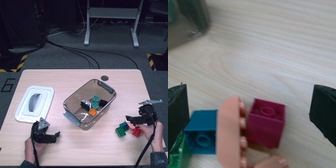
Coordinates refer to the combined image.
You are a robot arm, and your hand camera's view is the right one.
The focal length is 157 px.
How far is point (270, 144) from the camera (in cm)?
14.0
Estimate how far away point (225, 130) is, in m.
0.132
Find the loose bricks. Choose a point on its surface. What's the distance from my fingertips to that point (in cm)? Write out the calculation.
Where the fingertips would meet: at (248, 90), depth ≈ 11.2 cm
Loose bricks: at (266, 121), depth ≈ 13.3 cm
Ahead = object depth − fingertip depth = 13.3 − 11.2 = 2.1 cm
Right of the fingertips ≈ 1.7 cm
Down from the fingertips ≈ 2.7 cm
Straight-line distance = √(ahead² + right² + down²) = √(2.1² + 1.7² + 2.7²) = 3.8 cm
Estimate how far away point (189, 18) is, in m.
0.225
